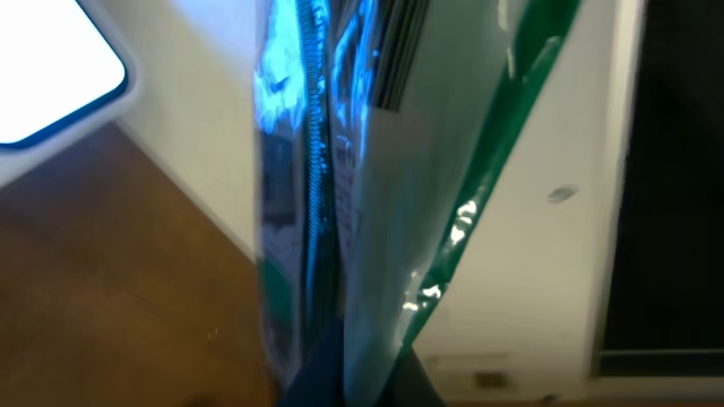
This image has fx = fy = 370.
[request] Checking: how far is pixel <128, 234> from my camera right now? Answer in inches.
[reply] Estimated at 11.9 inches.
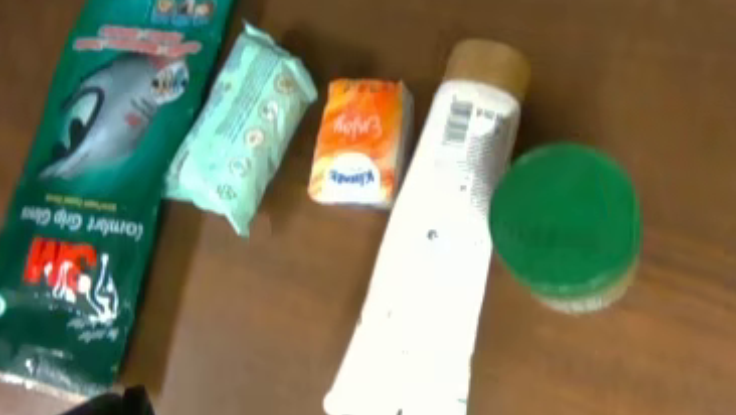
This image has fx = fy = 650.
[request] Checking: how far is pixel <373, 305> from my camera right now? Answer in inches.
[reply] Estimated at 13.8 inches.
